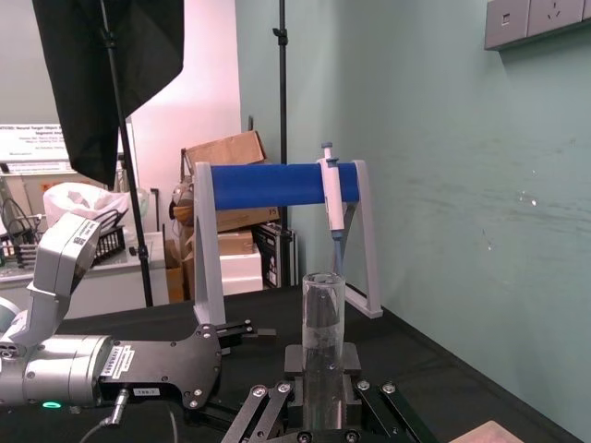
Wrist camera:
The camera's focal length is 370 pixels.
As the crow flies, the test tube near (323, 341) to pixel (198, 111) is 101.3 inches.
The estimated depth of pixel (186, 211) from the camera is 81.9 inches.
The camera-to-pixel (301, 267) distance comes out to 71.3 inches.
